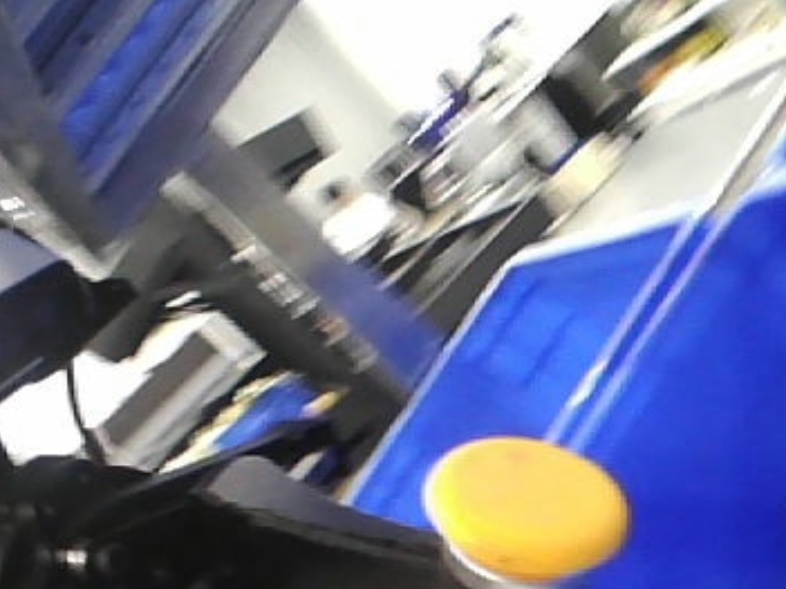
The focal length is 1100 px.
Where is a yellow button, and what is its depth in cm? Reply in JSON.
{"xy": [529, 509], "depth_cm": 20.3}
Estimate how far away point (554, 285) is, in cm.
103.6
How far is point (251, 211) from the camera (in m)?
1.041
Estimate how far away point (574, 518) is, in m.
0.203
